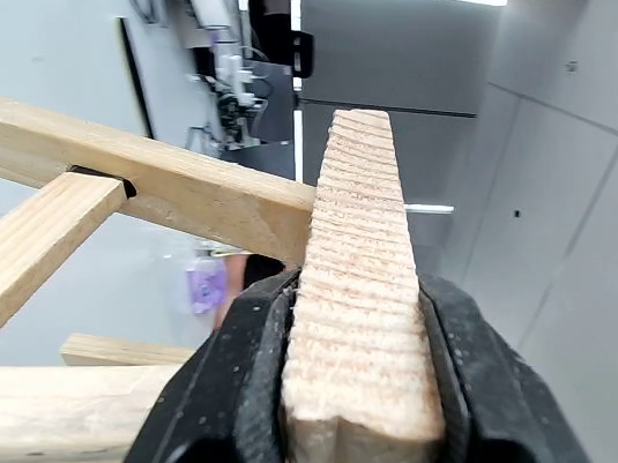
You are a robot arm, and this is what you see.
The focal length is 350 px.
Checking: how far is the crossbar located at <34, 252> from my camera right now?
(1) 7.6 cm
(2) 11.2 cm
(2) 11.2 cm
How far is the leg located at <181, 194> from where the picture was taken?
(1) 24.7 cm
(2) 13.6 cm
(2) 13.6 cm
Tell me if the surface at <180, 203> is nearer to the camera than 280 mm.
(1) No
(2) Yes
(2) Yes
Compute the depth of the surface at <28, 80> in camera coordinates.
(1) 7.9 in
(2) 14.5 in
(2) 14.5 in
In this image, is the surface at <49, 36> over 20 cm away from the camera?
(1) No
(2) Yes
(2) Yes
